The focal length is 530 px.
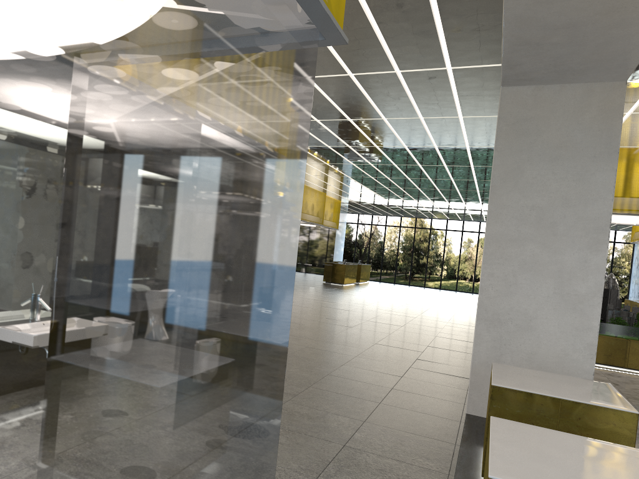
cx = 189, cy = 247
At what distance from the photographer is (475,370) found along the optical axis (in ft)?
28.6

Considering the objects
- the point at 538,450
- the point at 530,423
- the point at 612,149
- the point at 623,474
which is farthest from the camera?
the point at 612,149

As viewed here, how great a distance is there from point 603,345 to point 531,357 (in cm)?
849

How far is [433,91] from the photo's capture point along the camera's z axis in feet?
35.9

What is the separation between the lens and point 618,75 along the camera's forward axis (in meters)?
7.66

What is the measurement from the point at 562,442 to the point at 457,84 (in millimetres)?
8124

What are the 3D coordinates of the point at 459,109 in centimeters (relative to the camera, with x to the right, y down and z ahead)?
(619, -317, 1221)

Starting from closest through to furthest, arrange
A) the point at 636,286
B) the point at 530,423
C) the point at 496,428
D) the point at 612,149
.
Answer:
the point at 496,428 < the point at 530,423 < the point at 612,149 < the point at 636,286

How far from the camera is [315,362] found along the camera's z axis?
11.5 meters

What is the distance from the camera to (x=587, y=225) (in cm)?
802

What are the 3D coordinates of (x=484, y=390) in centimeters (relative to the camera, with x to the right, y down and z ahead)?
(477, 232, 864)

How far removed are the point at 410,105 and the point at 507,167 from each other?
403 cm

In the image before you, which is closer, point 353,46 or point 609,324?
point 353,46

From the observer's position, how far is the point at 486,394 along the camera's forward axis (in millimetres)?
8624

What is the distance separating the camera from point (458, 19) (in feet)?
24.8

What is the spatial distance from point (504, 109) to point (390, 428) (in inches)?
212

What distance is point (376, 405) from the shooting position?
8.69 metres

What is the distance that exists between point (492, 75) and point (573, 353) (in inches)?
197

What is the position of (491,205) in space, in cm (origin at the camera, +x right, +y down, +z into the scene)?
(490, -69, 866)

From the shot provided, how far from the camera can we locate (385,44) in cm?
887

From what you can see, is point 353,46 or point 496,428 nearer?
point 496,428

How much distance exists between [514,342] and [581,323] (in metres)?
0.94

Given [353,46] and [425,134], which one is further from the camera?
[425,134]
